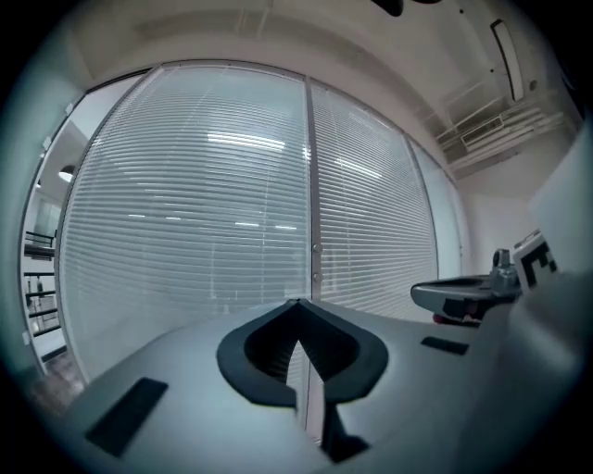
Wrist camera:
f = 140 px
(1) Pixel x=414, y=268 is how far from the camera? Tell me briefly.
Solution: 0.614 metres from the camera.
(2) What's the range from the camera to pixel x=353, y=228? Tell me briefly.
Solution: 0.491 metres.
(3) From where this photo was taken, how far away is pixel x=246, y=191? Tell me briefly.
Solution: I'd say 0.368 metres.
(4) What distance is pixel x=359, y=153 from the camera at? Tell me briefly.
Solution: 0.586 metres or so.
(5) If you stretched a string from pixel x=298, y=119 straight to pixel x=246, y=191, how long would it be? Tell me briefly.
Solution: I get 0.396 metres.
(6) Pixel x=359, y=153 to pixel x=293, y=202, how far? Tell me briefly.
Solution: Somewhere around 0.463 metres.
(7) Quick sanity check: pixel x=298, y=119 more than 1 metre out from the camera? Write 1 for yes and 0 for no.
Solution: 0
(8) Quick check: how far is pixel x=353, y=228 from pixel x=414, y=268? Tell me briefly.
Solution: Approximately 0.484 metres.
